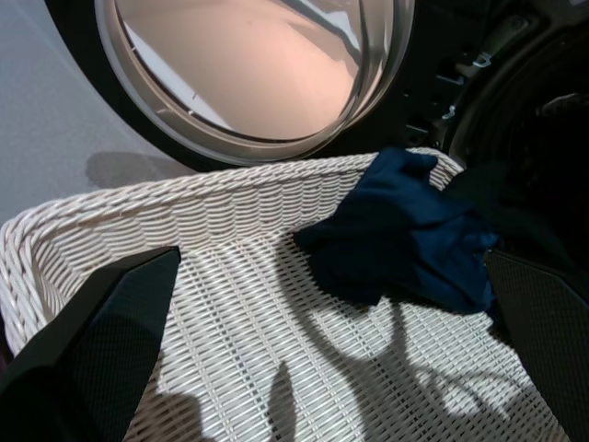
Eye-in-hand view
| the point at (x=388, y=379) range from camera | 29.2 cm. |
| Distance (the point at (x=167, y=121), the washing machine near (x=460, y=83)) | 29.8 cm. |
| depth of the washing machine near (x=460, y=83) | 36.1 cm. |
